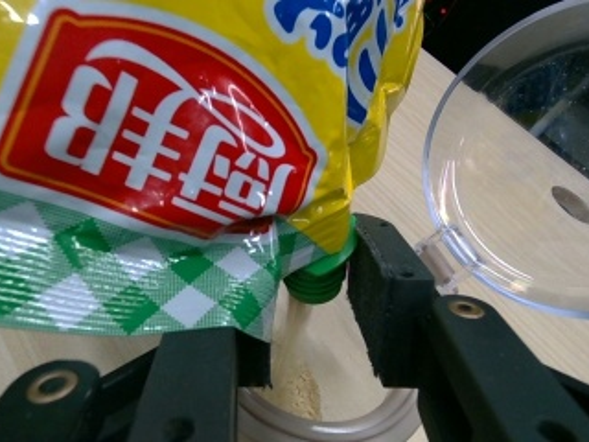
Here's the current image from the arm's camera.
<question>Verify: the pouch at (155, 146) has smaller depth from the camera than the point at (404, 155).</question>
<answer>yes</answer>
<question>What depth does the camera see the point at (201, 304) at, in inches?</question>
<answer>approximately 2.7 inches</answer>
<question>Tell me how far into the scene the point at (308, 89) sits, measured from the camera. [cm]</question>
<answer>approximately 6.9 centimetres</answer>
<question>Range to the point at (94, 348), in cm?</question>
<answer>approximately 17.2 centimetres</answer>
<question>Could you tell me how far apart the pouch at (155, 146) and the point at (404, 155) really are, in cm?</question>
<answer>approximately 33.0 centimetres</answer>
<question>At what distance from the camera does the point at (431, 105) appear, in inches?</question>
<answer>approximately 17.8 inches</answer>
